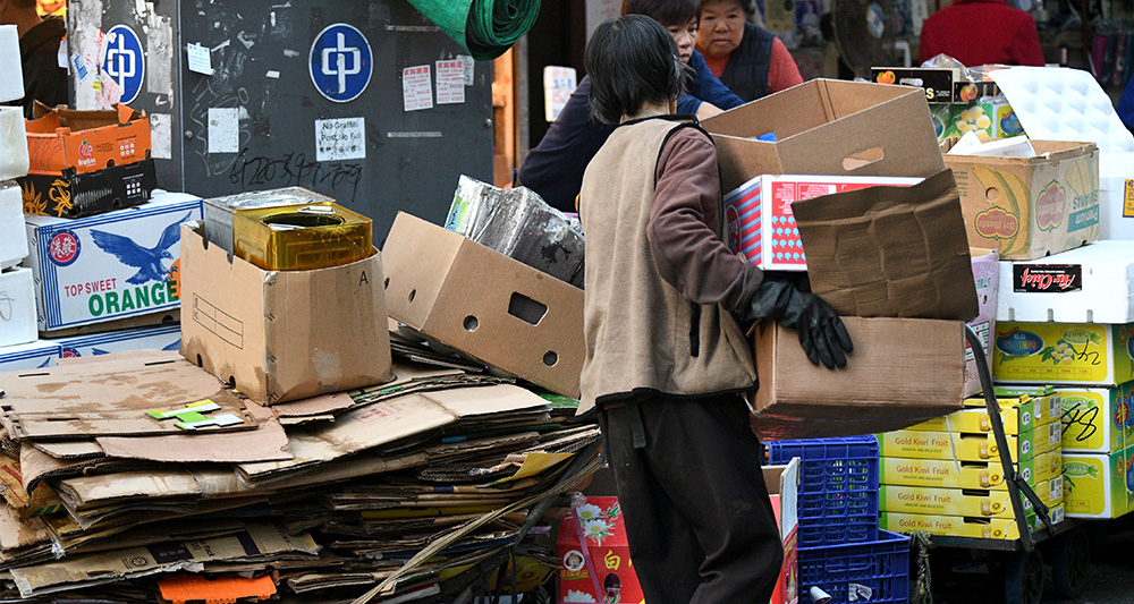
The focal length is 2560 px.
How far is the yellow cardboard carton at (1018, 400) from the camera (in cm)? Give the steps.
Edges: (964, 406), (1061, 407)
Physical span ~ 33.3 cm
Span in pixels = sqrt((1061 - 964)**2 + (407 - 406)**2) = 97 px
Distance = focal length * physical span / span in pixels = 2560 * 33.3 / 97 = 878.8 cm
